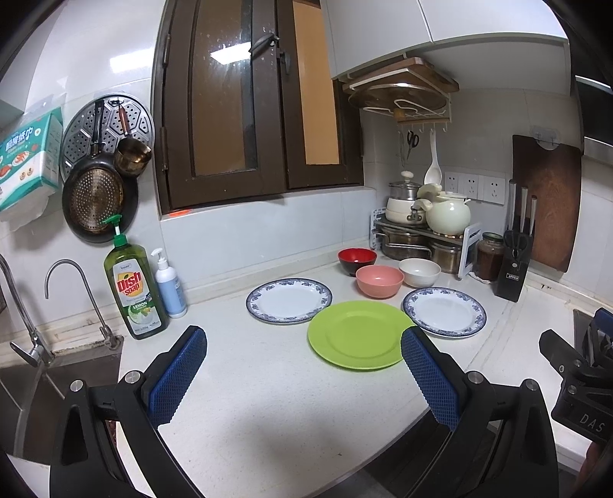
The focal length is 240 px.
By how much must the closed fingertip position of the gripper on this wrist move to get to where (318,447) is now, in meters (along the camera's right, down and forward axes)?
(0.020, 0.211, 0.107)

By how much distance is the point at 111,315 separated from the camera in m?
0.49

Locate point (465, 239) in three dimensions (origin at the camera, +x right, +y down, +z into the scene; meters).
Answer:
(0.466, -0.060, 0.562)

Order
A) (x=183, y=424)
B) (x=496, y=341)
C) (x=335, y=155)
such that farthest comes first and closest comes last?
1. (x=335, y=155)
2. (x=496, y=341)
3. (x=183, y=424)

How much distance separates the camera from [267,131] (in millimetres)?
566

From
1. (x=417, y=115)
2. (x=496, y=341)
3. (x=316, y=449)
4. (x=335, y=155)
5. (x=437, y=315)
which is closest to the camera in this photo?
(x=316, y=449)

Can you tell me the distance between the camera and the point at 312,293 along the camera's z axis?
63.4cm

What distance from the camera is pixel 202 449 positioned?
0.737ft

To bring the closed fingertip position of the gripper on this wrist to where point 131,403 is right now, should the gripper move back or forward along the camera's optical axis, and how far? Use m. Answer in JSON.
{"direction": "back", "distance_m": 0.081}

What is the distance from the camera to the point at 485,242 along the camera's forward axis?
57.6cm

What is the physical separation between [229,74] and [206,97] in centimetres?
10.0

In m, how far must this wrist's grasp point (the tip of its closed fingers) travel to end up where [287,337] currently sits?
0.36

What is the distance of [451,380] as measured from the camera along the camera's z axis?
6.3 centimetres

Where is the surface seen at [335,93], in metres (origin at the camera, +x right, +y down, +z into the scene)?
(0.122, -0.645, 0.737)

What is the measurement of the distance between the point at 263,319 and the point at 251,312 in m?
0.05

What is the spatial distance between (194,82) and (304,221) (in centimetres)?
56.9

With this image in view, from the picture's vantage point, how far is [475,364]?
1.054ft

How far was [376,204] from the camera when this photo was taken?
0.90 meters

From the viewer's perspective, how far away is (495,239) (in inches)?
21.87

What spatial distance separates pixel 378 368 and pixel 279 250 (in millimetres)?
473

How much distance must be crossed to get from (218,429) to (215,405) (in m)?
0.05

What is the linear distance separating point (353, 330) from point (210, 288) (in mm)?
408

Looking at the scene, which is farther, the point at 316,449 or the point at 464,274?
the point at 464,274

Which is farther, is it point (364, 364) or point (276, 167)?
point (276, 167)

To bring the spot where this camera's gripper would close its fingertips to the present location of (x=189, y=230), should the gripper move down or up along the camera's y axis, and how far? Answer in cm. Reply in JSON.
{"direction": "up", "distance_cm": 11.6}

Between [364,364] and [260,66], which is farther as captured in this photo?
[260,66]

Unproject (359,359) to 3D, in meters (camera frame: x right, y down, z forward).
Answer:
(0.098, 0.174, 0.379)
